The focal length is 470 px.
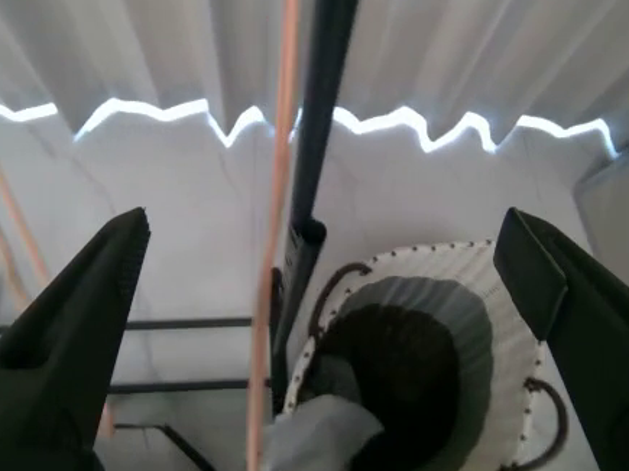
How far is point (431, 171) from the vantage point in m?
1.34

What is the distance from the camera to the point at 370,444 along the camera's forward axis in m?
0.94

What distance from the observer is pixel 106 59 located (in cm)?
110.9

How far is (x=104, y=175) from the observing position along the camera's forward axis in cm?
122.0

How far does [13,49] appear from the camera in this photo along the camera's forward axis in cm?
99.9

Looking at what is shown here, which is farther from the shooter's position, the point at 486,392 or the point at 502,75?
the point at 502,75

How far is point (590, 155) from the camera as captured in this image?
4.615 feet

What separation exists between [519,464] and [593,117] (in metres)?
1.14

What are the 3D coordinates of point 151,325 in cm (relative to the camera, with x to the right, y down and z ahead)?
(-38.8, 21.4, 108.4)

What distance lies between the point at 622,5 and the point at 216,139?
39.04 inches

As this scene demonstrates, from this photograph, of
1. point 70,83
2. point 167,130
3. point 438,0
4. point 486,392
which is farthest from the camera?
point 167,130

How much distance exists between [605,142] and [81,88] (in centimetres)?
148.4

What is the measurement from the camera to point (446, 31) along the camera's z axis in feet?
3.52

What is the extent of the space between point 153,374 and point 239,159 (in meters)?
0.60

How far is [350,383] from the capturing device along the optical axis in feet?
3.35

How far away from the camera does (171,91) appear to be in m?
1.22

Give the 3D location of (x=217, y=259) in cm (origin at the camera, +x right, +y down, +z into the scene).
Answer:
(-24.8, 6.0, 117.6)

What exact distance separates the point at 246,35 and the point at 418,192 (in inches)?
24.25

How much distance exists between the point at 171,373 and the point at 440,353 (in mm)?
607

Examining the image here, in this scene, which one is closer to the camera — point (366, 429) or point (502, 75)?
point (366, 429)

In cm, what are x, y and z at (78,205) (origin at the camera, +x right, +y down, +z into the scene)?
(-61.6, -7.8, 118.2)

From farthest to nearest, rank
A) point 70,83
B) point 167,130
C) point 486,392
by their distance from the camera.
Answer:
point 167,130
point 70,83
point 486,392
